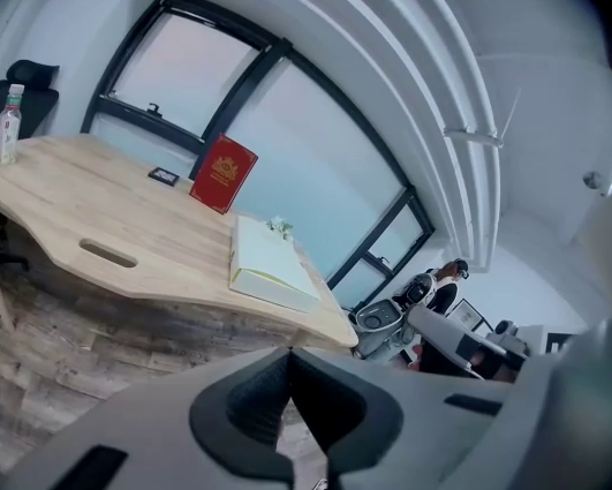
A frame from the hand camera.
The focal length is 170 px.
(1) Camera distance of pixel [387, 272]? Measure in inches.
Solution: 91.5 inches
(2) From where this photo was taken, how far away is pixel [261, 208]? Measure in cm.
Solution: 133.7 centimetres
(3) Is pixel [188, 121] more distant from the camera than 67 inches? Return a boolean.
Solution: false
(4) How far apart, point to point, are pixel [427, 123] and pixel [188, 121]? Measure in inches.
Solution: 64.7 inches
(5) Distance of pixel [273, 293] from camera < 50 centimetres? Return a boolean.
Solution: true
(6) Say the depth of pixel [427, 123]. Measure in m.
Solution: 1.062 metres
